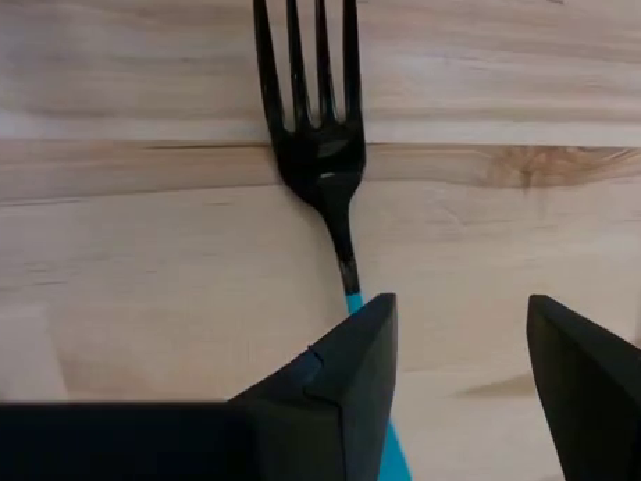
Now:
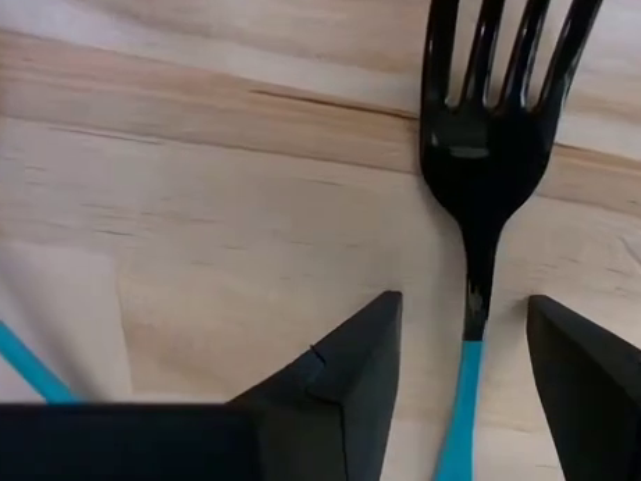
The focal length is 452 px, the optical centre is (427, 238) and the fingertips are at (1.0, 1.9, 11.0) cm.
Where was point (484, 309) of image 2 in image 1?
[351, 271]
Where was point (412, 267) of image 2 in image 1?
[291, 252]
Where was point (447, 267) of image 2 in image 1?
[318, 247]
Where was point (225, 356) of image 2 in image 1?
[159, 370]
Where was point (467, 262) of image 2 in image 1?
[333, 239]
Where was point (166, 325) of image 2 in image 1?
[99, 355]
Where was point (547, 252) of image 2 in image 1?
[385, 219]
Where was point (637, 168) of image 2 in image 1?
[424, 148]
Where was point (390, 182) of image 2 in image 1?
[261, 193]
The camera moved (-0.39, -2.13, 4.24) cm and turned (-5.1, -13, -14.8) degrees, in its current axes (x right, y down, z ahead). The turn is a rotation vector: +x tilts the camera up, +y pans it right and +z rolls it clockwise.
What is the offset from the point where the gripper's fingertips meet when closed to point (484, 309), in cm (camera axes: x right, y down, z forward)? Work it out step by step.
Match in image 1: (351, 271)
Lens distortion: small
Without the rotation = (351, 271) rotated by (5.1, 13, 14.8) degrees = (453, 224)
Disparity in y = 224 - 309 = -85 px
Pixels from centre = 224 - 238 = -14 px
Depth = (focal length * move down - pixels from centre * move ahead) / disparity = (452 * (-2.13) - (-14) * 4.24) / (-85) = (-962.76 - (-59.36)) / (-85) = -903.4 / (-85) = 10.6 cm
Right of the camera = (x - centre x) * depth / focal length = (484 - 427) * 10.6 / 452 = 1.3 cm
Down from the camera = (y - centre y) * depth / focal length = (309 - 238) * 10.6 / 452 = 1.7 cm
From the fingertips = (right, down, depth) - fingertips = (1.3, 1.7, 10.6) - (1.0, 1.9, 11.0) = (0.3, -0.2, -0.4) cm
Between the fingers? yes
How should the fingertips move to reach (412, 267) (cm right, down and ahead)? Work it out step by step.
Match in image 1: (291, 252)
Lens distortion: small
Without the rotation = (291, 252) rotated by (5.1, 13, 14.8) degrees = (402, 191)
Disparity in y = 191 - 267 = -76 px
Pixels from centre = 191 - 238 = -47 px
Depth = (focal length * move down - pixels from centre * move ahead) / disparity = (452 * (-2.13) - (-47) * 4.24) / (-76) = (-962.76 - (-199.28)) / (-76) = -763.48 / (-76) = 10.0 cm
Right of the camera = (x - centre x) * depth / focal length = (412 - 427) * 10.0 / 452 = -0.3 cm
Down from the camera = (y - centre y) * depth / focal length = (267 - 238) * 10.0 / 452 = 0.6 cm
From the fingertips = (right, down, depth) - fingertips = (-0.3, 0.6, 10.0) - (1.0, 1.9, 11.0) = (-1.3, -1.3, -1.0) cm
Between the fingers? maybe
